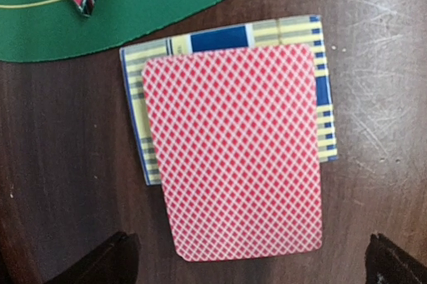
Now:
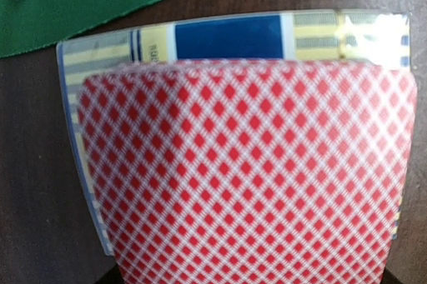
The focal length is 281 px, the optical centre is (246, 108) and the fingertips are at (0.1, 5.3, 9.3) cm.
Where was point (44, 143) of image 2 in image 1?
[100, 115]
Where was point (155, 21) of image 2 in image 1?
[179, 32]
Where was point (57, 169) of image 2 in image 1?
[109, 133]
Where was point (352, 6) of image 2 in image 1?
[294, 14]
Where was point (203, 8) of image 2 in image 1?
[207, 23]
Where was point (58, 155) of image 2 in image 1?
[111, 122]
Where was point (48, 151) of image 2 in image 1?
[102, 121]
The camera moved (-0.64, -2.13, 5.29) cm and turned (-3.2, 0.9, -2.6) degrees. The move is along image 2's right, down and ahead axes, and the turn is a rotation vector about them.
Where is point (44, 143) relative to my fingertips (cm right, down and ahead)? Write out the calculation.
Match in image 1: (100, 115)
Lens distortion: too large to triangulate
Depth by eye ≈ 8.8 cm
Right of the camera ≈ -7.7 cm
Down from the camera ≈ 1.3 cm
From the fingertips = (right, down, depth) − fingertips = (-7.7, 1.3, 8.8) − (0.1, 5.3, 9.3) = (-7.8, -4.0, -0.5) cm
Would closing now pinch that exact spot? no
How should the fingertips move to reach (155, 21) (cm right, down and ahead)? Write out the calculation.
Match in image 1: (179, 32)
Lens distortion: large, but it has little effect on this depth
With the camera's turn undone = (179, 32) rotated by (3.2, -0.9, 2.6) degrees = (177, 11)
Parallax in x = 177 − 155 = 22 px
Pixels from centre = 177 − 246 = -69 px
Depth = (focal length × move right − pixels from centre × move ahead) / parallax = (281 × (-0.64) − (-69) × 5.29) / 22 = (-179.84 − (-365.01)) / 22 = 185.17 / 22 = 8.4 cm
Right of the camera ≈ -2.9 cm
Down from the camera ≈ -2.8 cm
From the fingertips = (right, down, depth) − fingertips = (-2.9, -2.8, 8.4) − (0.1, 5.3, 9.3) = (-3.0, -8.1, -0.9) cm
Would closing now pinch that exact spot? no
